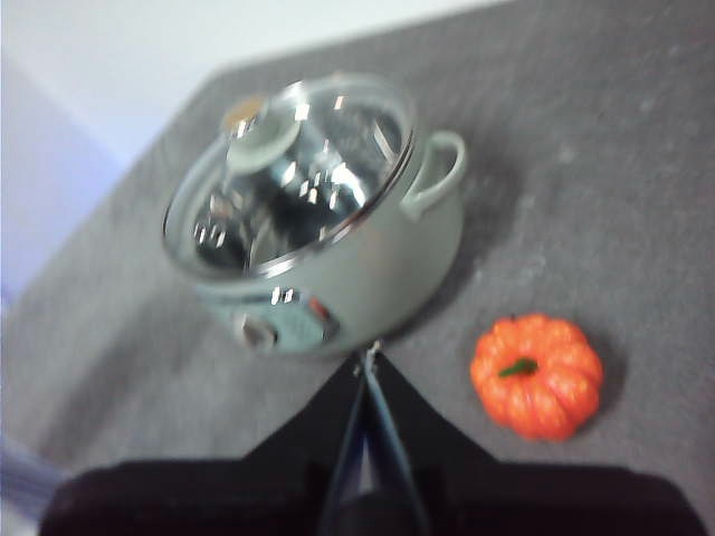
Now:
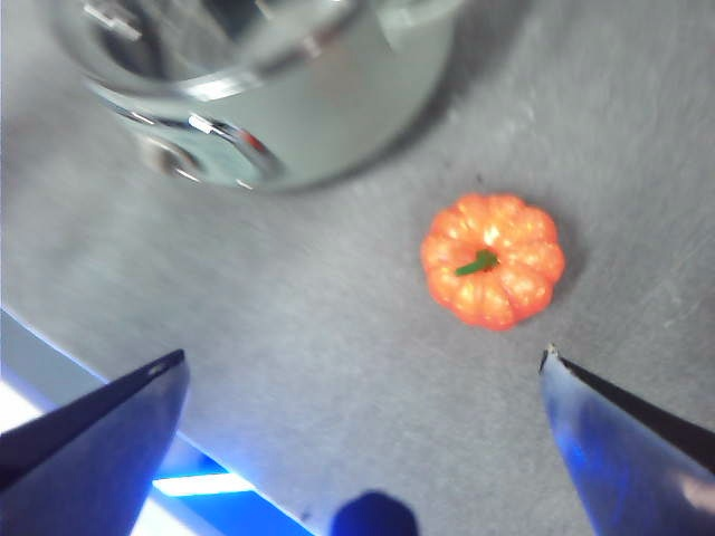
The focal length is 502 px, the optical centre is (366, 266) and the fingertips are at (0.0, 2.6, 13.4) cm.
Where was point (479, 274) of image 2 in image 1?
[524, 379]
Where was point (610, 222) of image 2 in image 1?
[638, 330]
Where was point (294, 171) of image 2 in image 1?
[349, 330]
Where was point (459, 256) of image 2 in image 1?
[502, 366]
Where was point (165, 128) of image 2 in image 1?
[254, 305]
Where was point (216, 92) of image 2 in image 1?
[287, 269]
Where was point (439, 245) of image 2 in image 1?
[483, 362]
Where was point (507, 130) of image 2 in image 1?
[526, 276]
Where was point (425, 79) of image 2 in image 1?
[449, 250]
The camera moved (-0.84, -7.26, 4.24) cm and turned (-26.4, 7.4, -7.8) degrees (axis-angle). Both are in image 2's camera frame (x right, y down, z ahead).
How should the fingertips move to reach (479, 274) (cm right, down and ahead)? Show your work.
Match in image 1: (524, 379)
Lens distortion: small
With the camera's turn undone = (524, 379) rotated by (26.4, -7.4, 7.8) degrees = (453, 160)
Shift in y = 160 - 274 = -114 px
Pixels from centre = 160 - 266 = -106 px
Depth = (focal length × move down - pixels from centre × move ahead) / shift = (502 × (-7.26) - (-106) × 4.24) / (-114) = (-3644.52 - (-449.44)) / (-114) = -3195.08 / (-114) = 28.0 cm
Right of the camera = (x - centre x) × depth / focal length = (479 - 366) × 28.0 / 502 = 6.3 cm
Down from the camera = (y - centre y) × depth / focal length = (274 - 266) × 28.0 / 502 = 0.4 cm
From the fingertips = (right, down, depth) - fingertips = (6.3, 0.4, 28.0) - (0.0, 2.6, 13.4) = (6.3, -2.2, 14.6) cm
Between the fingers? no
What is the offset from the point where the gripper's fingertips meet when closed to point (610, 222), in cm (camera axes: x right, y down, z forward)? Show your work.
Match in image 1: (638, 330)
Lens distortion: small
With the camera's turn undone = (638, 330) rotated by (26.4, -7.4, 7.8) degrees = (571, 128)
Shift in y = 128 - 222 = -94 px
Pixels from centre = 128 - 266 = -138 px
Depth = (focal length × move down - pixels from centre × move ahead) / shift = (502 × (-7.26) - (-138) × 4.24) / (-94) = (-3644.52 - (-585.12)) / (-94) = -3059.4 / (-94) = 32.5 cm
Right of the camera ≈ 15.7 cm
Down from the camera ≈ -2.8 cm
From the fingertips = (right, down, depth) - fingertips = (15.7, -2.8, 32.5) - (0.0, 2.6, 13.4) = (15.7, -5.4, 19.1) cm
Between the fingers? no
